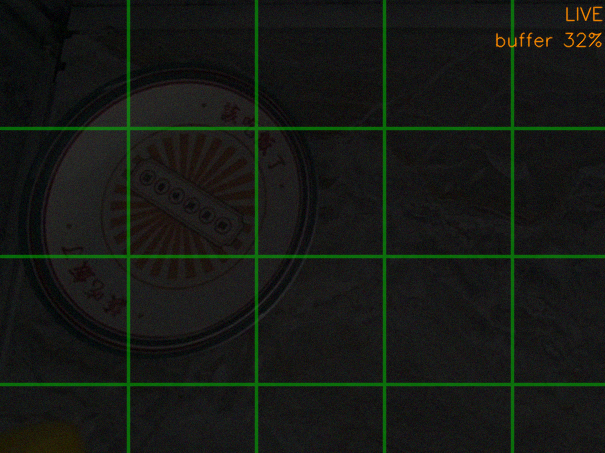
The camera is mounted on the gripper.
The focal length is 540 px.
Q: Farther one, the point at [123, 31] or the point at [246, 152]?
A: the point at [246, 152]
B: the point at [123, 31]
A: B: the point at [123, 31]
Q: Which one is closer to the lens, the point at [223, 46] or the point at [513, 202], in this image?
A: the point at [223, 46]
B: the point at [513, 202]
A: B: the point at [513, 202]
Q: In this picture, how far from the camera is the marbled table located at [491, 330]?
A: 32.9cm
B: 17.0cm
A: A: 32.9cm
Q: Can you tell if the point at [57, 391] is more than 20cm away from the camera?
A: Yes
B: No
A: A: Yes
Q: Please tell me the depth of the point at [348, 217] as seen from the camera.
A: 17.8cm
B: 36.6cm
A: B: 36.6cm
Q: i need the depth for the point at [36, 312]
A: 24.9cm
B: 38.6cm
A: B: 38.6cm
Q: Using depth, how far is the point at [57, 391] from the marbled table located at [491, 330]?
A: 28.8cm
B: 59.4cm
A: A: 28.8cm
